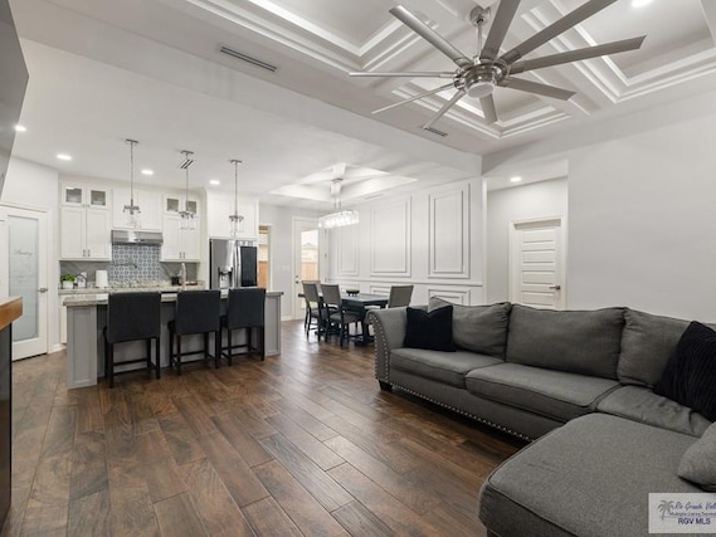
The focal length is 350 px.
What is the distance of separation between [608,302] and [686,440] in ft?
9.68

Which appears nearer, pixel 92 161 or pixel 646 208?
pixel 646 208

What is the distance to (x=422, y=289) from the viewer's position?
6299 millimetres

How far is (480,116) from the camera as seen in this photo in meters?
4.12

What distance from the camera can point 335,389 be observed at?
3.41 meters

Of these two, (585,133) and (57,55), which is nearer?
(57,55)

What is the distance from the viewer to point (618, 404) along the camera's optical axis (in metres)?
2.00

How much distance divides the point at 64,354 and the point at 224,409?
3.47 metres

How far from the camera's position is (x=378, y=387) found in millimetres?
3451

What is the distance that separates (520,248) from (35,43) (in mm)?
6462

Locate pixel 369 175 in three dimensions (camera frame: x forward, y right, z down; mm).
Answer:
(6427, 190, -1718)

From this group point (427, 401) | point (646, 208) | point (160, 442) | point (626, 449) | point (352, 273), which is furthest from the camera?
point (352, 273)

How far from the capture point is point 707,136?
3.54m

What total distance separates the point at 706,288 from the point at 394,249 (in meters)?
4.25

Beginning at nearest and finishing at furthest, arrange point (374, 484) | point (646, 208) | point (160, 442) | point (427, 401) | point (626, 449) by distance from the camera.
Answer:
point (626, 449)
point (374, 484)
point (160, 442)
point (427, 401)
point (646, 208)

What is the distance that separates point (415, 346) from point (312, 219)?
560 cm

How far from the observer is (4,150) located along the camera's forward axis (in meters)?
1.78

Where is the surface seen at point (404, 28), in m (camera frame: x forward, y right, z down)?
(2.52, 0.33, -1.73)

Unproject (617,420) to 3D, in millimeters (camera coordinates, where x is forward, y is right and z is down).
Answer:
(1792, 1277, 755)

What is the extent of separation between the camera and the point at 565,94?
96.1 inches

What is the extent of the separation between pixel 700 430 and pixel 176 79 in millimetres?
3842

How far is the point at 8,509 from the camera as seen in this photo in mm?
1577

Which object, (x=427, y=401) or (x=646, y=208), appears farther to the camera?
(x=646, y=208)
